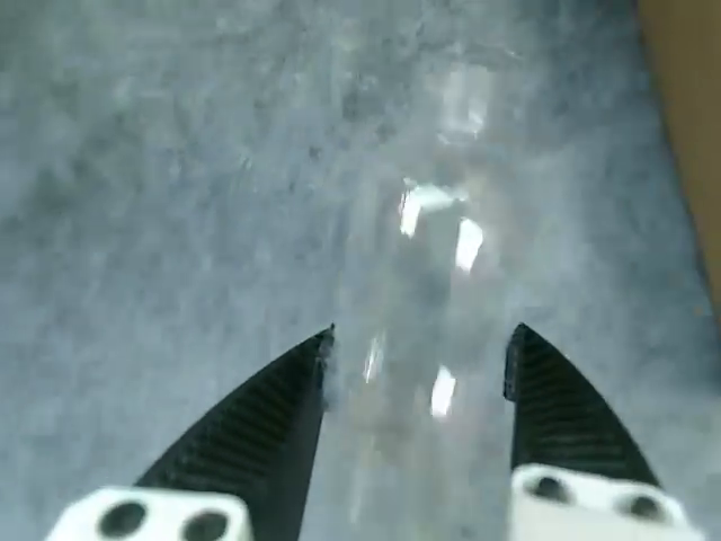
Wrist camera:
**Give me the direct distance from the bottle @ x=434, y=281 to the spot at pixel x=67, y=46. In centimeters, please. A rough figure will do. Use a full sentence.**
The 3D distance between the bottle @ x=434, y=281 and the spot at pixel x=67, y=46 comes to 12 centimeters.

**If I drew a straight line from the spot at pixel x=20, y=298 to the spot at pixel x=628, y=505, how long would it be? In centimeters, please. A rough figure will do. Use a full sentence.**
The spot at pixel x=628, y=505 lies at a distance from the spot at pixel x=20, y=298 of about 17 centimeters.

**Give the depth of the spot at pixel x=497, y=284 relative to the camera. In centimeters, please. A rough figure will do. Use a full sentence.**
From the viewpoint of this photo, the spot at pixel x=497, y=284 is 15 centimeters away.

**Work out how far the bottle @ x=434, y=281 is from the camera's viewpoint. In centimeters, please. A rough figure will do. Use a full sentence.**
The range from the camera to the bottle @ x=434, y=281 is 15 centimeters.

